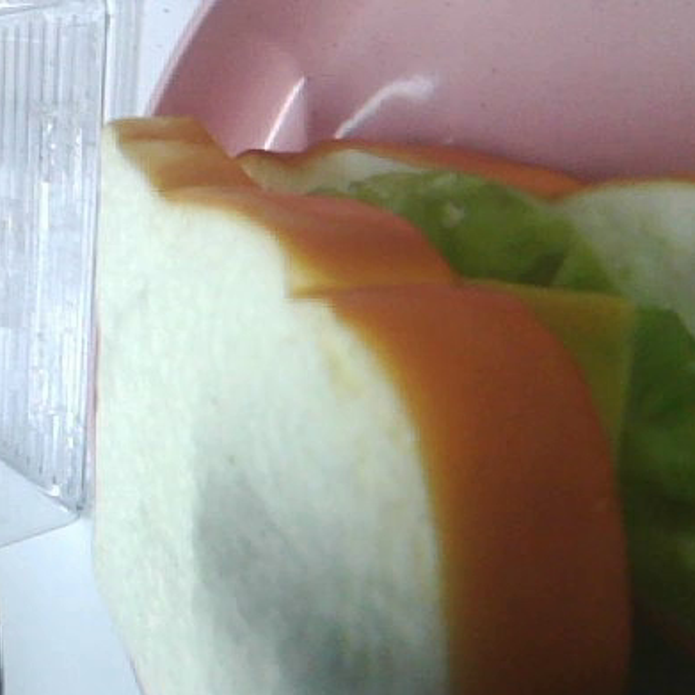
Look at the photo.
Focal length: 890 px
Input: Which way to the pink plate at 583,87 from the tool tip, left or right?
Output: Right.
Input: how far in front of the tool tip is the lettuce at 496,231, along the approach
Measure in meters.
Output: 0.03 meters more.
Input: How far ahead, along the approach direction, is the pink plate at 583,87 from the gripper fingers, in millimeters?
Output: 51 millimeters ahead.
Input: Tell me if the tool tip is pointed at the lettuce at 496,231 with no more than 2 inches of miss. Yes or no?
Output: No.
